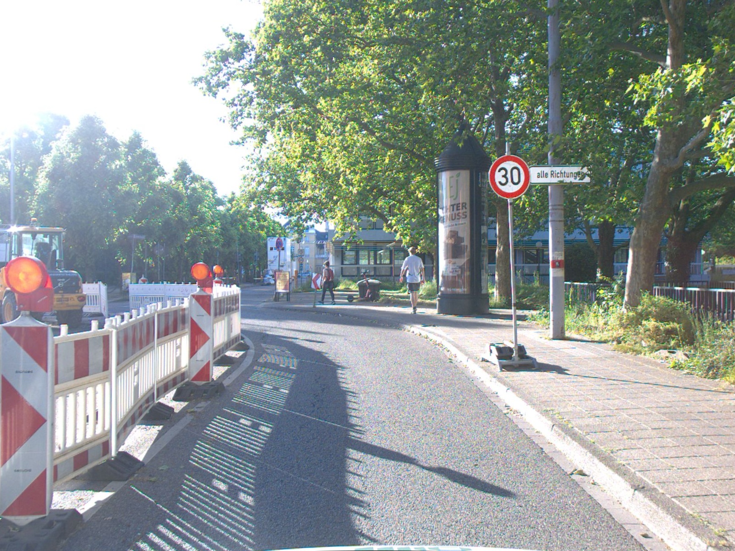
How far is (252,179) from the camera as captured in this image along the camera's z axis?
42.6 meters

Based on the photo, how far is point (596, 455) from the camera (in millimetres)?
5688

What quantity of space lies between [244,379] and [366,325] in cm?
916

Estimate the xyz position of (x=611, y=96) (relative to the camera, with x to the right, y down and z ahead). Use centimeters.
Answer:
(565, -396, 1712)

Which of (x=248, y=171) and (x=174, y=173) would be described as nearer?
(x=248, y=171)

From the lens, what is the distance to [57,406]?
4.21 metres

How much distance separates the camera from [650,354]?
36.6 ft

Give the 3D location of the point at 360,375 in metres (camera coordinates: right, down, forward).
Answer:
(-0.09, 1.35, 10.48)

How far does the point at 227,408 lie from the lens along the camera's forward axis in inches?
323

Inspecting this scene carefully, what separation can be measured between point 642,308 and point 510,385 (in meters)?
4.86

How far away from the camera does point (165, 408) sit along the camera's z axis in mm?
7599

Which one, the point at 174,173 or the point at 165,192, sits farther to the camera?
the point at 174,173

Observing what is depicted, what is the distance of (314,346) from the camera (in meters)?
14.4

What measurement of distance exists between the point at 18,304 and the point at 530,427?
55.2ft

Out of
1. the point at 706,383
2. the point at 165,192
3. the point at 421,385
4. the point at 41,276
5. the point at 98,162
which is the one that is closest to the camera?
the point at 706,383

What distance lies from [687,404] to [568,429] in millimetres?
1525

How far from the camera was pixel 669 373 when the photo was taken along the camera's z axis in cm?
930

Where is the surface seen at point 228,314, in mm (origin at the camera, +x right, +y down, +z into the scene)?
(-2309, 624, 12387)

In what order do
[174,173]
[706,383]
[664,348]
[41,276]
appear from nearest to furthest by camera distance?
[706,383], [664,348], [41,276], [174,173]

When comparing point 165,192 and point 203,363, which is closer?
point 203,363

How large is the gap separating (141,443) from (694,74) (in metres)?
7.57

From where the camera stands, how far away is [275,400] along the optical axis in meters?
8.64

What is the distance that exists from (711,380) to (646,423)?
8.51 feet
